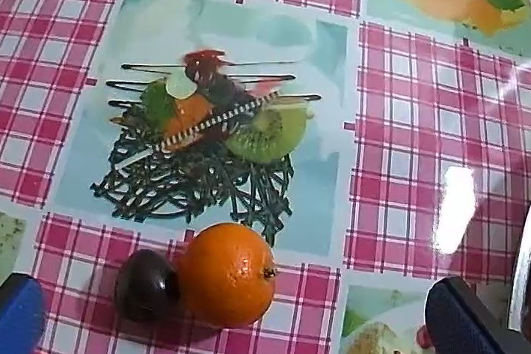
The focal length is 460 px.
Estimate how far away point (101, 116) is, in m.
0.20
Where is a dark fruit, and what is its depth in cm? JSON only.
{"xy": [146, 282], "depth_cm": 14.8}
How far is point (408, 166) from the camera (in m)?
0.19
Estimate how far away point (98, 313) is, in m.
0.16
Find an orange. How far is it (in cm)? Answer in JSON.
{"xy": [225, 269], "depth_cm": 14.1}
